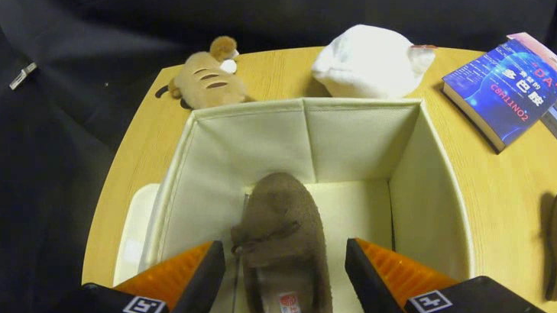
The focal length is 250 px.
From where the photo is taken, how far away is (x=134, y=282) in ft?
0.30

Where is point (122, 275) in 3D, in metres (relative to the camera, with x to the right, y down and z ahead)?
(-0.246, 0.218, 0.294)

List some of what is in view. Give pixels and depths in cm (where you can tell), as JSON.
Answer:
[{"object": "open storage box", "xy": [440, 184], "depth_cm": 14.6}, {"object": "striped plush toy", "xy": [206, 81], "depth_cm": 40.3}, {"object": "blue book", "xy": [505, 91]}, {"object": "wooden bench", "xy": [501, 184]}]

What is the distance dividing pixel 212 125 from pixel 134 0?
1.718ft

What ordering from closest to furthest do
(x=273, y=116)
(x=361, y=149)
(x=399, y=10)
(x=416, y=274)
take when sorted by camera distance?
1. (x=416, y=274)
2. (x=273, y=116)
3. (x=361, y=149)
4. (x=399, y=10)

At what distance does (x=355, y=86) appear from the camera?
0.31 metres

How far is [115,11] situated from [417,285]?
2.470 ft

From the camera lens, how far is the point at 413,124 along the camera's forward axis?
193mm

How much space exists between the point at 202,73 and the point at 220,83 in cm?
5.2

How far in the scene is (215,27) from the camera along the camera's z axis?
0.51 metres

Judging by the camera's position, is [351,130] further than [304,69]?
No

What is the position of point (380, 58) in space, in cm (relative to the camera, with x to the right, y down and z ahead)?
(13.4, -14.8, 28.8)

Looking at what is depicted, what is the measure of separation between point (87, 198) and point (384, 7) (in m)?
1.04

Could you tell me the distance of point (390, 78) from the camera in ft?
0.96

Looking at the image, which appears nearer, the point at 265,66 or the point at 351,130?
the point at 351,130

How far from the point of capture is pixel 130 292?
0.267 ft

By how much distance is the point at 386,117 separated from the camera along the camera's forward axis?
191 mm

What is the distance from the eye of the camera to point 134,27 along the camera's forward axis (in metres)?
0.48
